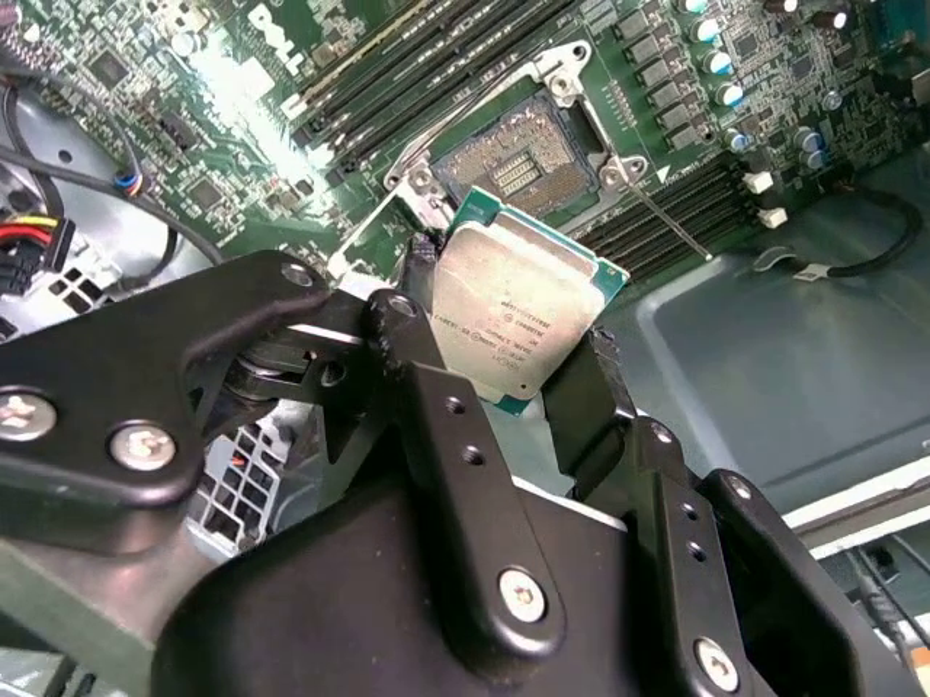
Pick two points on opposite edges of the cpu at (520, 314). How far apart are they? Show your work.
Actual size ≈ 4.2 cm
Opposite edges: (435, 265), (576, 346)
Size in pixels = √((576 - 435)² + (346 - 265)²) = 163 px
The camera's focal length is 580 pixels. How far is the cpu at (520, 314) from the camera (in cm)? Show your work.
Distance = focal length · actual size / size in pixels = 580 · 4.2 / 163 = 14.9 cm
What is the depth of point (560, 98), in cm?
23.8
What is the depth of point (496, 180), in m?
0.255
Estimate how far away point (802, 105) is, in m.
0.245
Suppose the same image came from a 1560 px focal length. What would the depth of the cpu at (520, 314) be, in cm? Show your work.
Distance = focal length · actual size / size in pixels = 1560 · 4.2 / 163 = 40.2 cm
